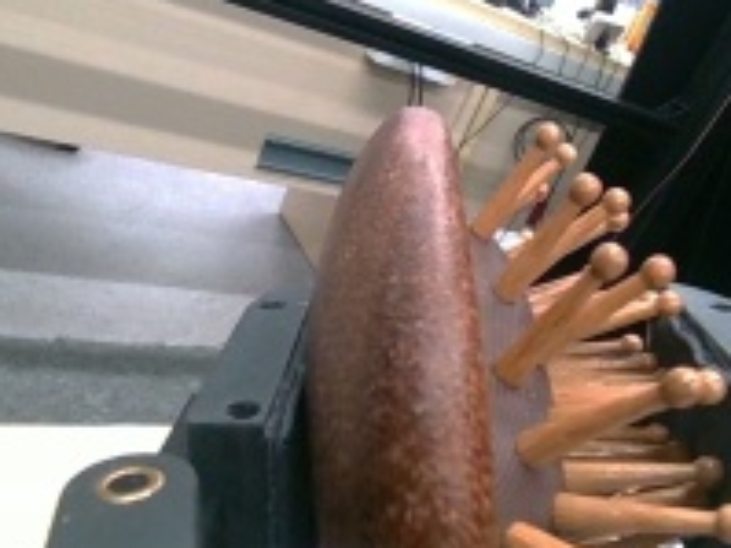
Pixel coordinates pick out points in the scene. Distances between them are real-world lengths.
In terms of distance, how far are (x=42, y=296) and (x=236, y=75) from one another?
530 millimetres

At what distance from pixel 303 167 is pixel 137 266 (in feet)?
1.413

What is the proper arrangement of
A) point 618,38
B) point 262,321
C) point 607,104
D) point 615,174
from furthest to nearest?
point 618,38
point 615,174
point 607,104
point 262,321

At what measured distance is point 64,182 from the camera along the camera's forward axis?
1811 mm

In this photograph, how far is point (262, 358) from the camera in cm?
9.5

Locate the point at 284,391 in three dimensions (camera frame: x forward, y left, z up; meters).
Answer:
(0.089, 0.009, -0.013)

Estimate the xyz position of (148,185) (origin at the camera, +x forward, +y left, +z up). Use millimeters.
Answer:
(1948, 515, 209)

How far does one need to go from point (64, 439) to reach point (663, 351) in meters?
0.306

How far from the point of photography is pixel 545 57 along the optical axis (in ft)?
4.798

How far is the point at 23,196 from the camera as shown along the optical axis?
5.560 feet

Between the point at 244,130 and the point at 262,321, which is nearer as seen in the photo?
the point at 262,321

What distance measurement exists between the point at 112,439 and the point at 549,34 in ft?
4.240

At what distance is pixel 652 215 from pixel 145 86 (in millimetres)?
841

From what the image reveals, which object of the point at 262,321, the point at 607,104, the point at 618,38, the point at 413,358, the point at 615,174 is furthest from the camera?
the point at 618,38

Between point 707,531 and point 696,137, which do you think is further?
point 696,137

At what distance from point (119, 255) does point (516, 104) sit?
84.4cm

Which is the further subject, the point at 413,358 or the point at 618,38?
the point at 618,38

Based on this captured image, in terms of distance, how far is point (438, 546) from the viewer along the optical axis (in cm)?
6.7

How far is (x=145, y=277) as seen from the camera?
1.608 m

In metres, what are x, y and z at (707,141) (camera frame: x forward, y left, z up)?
(1.250, -0.547, 0.211)

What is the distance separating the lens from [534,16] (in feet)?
5.040

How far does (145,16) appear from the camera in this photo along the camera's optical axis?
1205mm

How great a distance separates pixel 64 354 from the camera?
133.4 cm
